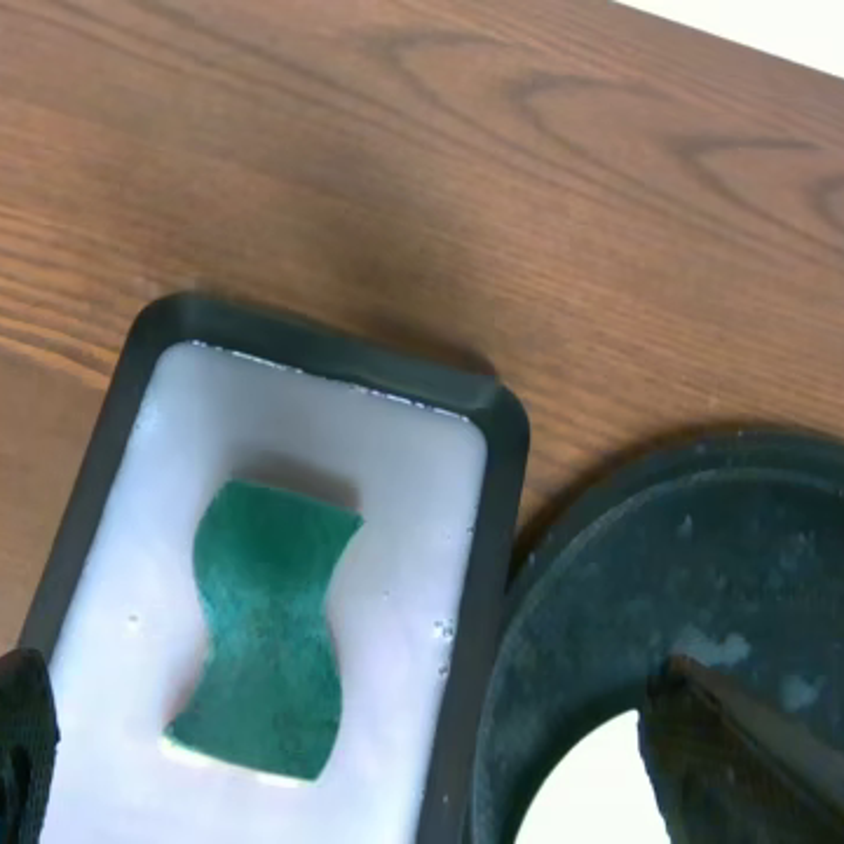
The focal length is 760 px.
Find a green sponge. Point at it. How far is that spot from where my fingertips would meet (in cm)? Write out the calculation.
Where the fingertips would meet: pixel (341, 692), depth ≈ 9.5 cm
Green sponge: pixel (259, 723), depth ≈ 30.5 cm
Ahead = object depth - fingertip depth = 30.5 - 9.5 = 21.0 cm
Right of the fingertips ≈ -3.5 cm
Down from the fingertips ≈ 8.7 cm
Distance = √(ahead² + right² + down²) = √(21.0² + (-3.5)² + 8.7²) = 23.0 cm
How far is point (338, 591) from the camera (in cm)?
35.3
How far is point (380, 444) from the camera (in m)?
0.376
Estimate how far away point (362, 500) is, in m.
0.366
